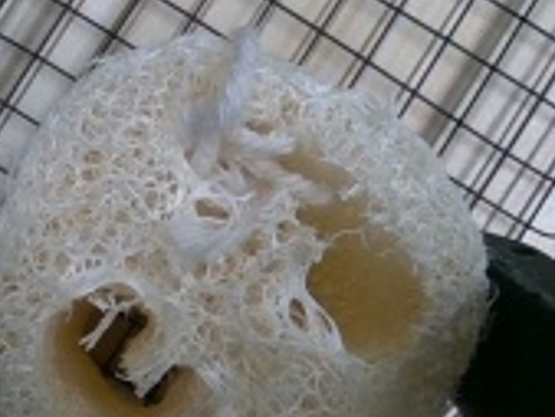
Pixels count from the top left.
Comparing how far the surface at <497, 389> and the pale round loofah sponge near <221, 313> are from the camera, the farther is the surface at <497, 389>.
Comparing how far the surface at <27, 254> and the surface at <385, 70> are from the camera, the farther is the surface at <385, 70>.
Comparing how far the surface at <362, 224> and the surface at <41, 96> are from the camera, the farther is the surface at <41, 96>.
